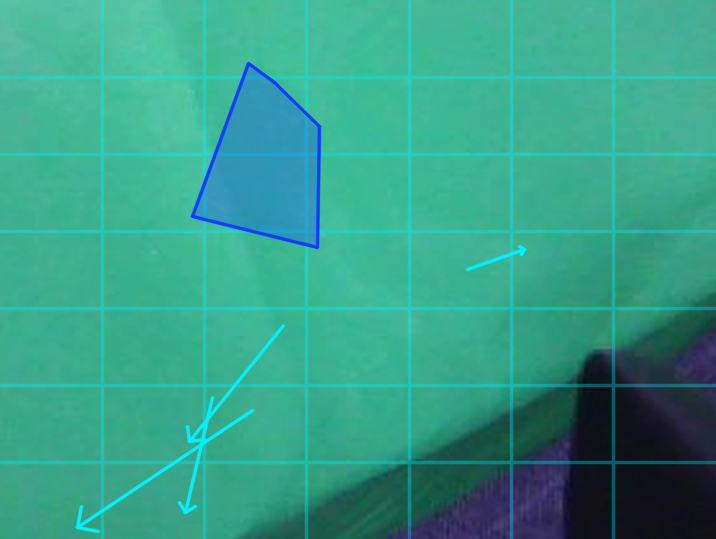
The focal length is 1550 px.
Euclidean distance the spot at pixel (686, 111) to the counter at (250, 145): 13 cm
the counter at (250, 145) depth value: 42 cm
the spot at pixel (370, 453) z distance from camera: 39 cm
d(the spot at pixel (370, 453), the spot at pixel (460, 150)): 9 cm
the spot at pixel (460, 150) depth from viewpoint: 43 cm
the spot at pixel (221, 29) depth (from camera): 43 cm
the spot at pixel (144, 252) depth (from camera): 40 cm
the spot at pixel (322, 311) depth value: 40 cm
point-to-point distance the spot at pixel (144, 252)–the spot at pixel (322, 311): 5 cm
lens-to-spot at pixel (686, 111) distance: 45 cm
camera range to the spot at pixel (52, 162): 41 cm
